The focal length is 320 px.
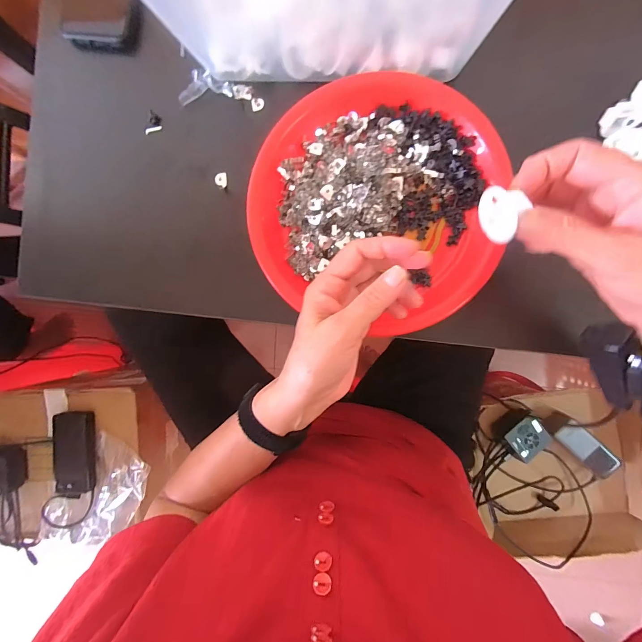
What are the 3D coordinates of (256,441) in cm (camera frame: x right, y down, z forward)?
(-5.5, 10.2, 26.9)

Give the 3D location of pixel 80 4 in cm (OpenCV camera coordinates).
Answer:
(-25.5, -33.6, 33.7)

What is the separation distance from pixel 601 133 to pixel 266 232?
31.6 cm

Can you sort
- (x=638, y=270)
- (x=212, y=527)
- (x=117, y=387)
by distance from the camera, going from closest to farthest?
(x=638, y=270), (x=212, y=527), (x=117, y=387)

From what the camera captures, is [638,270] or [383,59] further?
[383,59]

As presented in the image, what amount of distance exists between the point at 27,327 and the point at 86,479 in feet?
1.500

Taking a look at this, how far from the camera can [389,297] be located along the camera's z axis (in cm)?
21.4

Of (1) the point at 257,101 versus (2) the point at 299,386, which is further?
(1) the point at 257,101

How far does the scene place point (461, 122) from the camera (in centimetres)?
28.4

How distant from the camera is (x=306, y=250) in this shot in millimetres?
297

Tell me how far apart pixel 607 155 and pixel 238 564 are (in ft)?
1.137

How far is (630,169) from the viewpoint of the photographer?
0.171 metres

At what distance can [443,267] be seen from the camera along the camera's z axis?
0.301m

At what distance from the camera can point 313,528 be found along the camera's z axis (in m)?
0.250

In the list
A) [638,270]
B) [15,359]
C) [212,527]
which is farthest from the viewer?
[15,359]

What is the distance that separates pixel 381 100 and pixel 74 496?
2.697 feet

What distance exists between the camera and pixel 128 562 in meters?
0.238

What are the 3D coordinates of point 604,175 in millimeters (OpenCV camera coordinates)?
(160, -82, 179)

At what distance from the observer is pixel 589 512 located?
635 millimetres

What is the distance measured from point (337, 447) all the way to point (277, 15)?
0.419m

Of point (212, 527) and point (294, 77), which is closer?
point (212, 527)

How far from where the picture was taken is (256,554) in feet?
0.765

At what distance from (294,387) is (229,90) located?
303 mm
